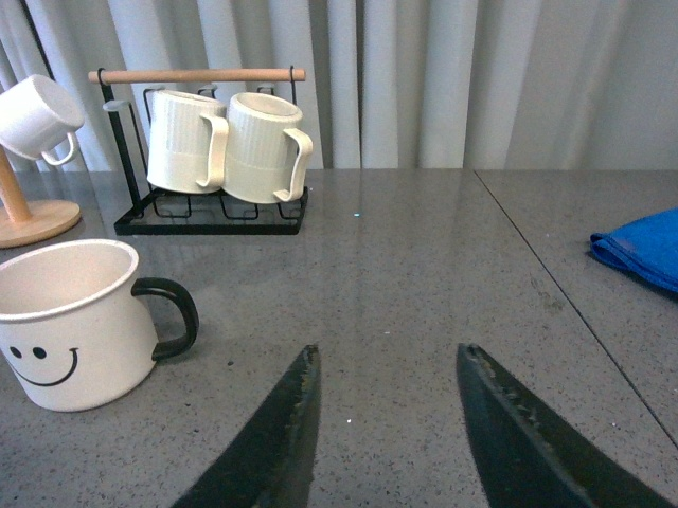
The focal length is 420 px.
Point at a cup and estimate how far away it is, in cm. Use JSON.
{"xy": [78, 338], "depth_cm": 24.6}
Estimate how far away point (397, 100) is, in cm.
67.3
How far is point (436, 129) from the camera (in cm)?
68.6
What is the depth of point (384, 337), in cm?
34.1
